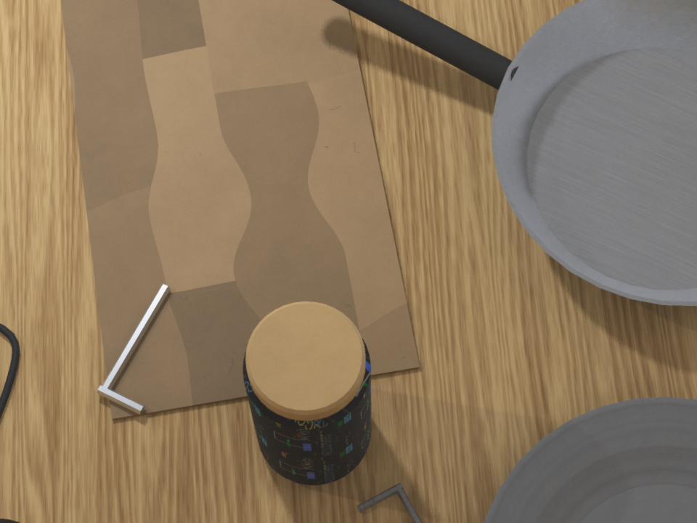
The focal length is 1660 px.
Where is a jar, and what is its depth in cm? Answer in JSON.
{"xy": [309, 392], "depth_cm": 92.8}
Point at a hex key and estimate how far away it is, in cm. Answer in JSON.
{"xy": [127, 353], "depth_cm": 109.0}
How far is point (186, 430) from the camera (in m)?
1.079
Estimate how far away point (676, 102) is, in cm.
116.1
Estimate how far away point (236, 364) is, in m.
1.092
